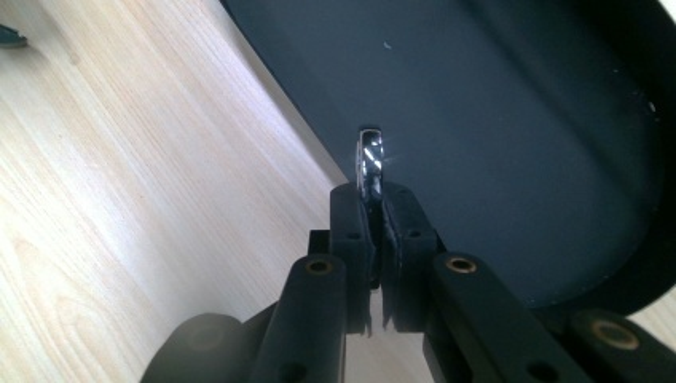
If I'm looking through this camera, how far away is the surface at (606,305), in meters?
0.165 m

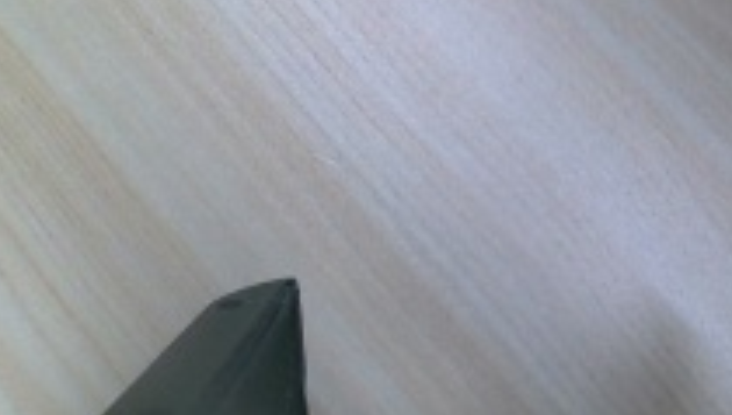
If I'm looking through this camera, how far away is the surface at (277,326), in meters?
0.092 m

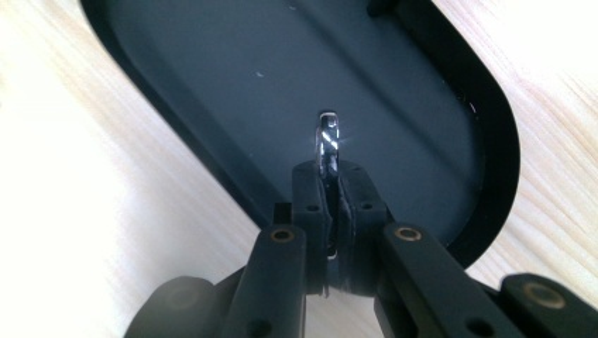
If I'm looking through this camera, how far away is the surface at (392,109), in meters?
0.199 m

